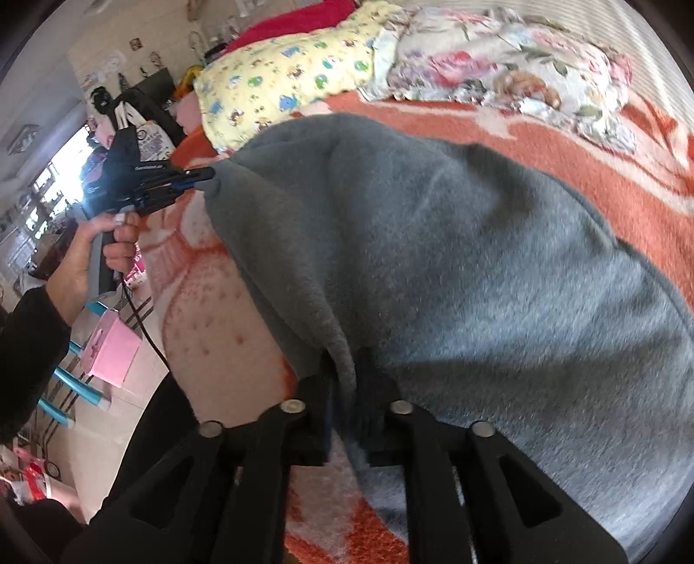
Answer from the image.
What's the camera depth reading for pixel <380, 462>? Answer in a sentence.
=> The depth of pixel <380, 462> is 6.7 centimetres.
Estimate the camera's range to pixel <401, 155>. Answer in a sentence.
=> Looking through the camera, pixel <401, 155> is about 15.6 centimetres away.
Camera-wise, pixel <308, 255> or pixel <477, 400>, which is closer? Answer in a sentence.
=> In the comparison between pixel <308, 255> and pixel <477, 400>, the closer to the camera is pixel <477, 400>.
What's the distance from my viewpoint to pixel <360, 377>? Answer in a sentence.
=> The camera is separated from pixel <360, 377> by 9.6 centimetres.
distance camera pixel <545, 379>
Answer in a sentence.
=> Looking through the camera, pixel <545, 379> is about 8.9 centimetres away.
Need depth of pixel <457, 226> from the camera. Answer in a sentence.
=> From the viewpoint of this photo, pixel <457, 226> is 12.2 centimetres away.
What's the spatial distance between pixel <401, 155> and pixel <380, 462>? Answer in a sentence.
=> Taking depth into account, pixel <401, 155> and pixel <380, 462> are 16.5 centimetres apart.
